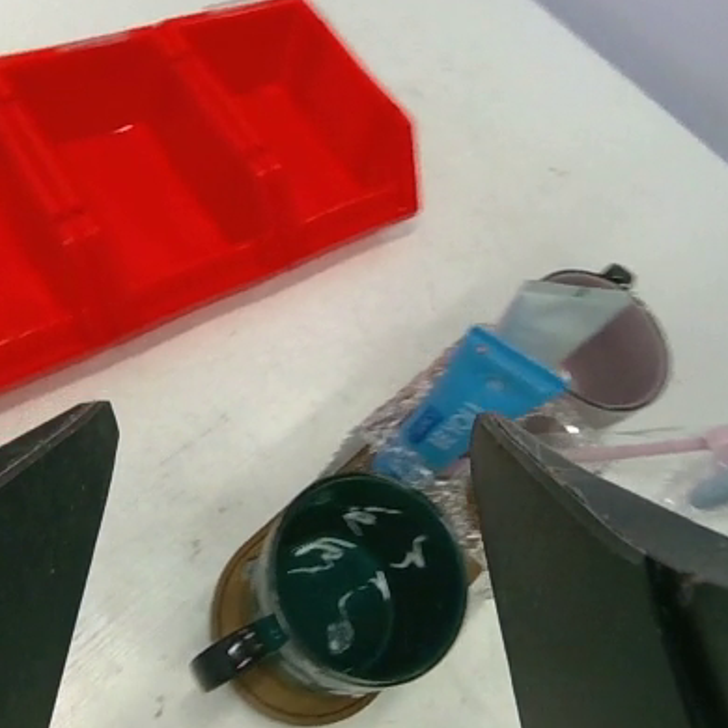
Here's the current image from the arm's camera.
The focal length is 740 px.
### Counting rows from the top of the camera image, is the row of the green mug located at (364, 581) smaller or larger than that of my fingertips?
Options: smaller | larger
larger

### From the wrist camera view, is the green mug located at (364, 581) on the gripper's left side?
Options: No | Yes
No

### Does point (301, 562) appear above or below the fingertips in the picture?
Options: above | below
below

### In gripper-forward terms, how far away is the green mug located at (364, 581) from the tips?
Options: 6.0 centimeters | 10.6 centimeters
6.0 centimeters

